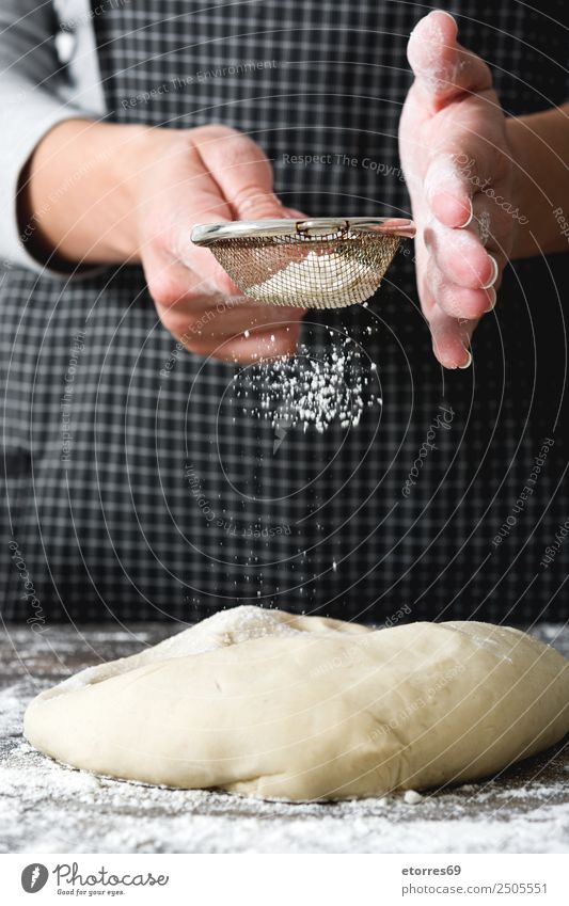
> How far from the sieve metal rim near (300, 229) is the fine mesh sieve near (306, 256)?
1.6 inches
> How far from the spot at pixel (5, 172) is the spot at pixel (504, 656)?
15.9 inches
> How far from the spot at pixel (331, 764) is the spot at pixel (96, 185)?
15.0 inches
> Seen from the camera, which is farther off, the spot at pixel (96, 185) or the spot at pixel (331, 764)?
the spot at pixel (96, 185)
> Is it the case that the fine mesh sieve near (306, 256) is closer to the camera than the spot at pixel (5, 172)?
yes
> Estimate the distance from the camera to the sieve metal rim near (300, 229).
20.8 inches
